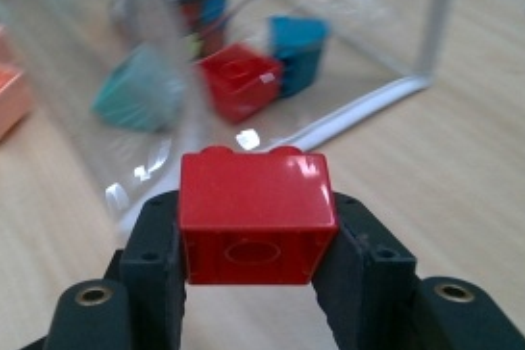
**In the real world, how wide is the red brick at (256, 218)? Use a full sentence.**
Width-wise, the red brick at (256, 218) comes in at 3.1 cm.

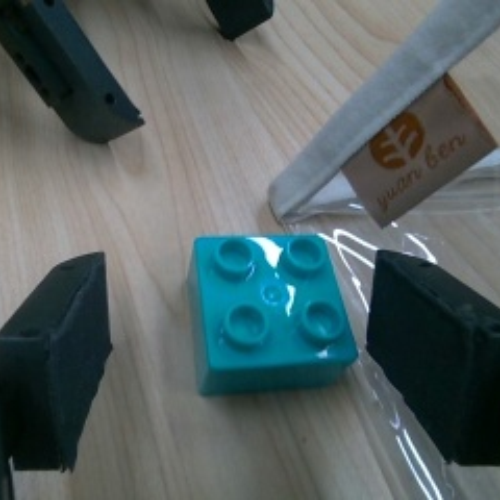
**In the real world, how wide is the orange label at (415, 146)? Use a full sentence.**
Width-wise, the orange label at (415, 146) comes in at 1.7 cm.

